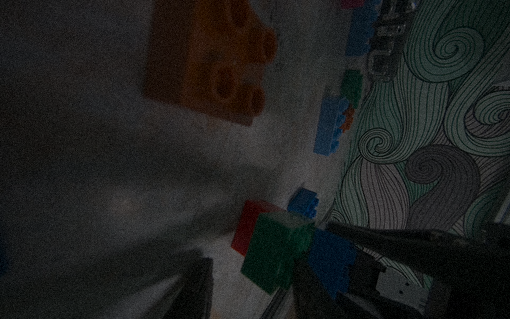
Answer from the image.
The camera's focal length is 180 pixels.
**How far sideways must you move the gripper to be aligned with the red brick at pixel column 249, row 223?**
2mm to the left, roughly.

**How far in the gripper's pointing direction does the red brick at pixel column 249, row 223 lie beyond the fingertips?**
26mm from the fingertips.

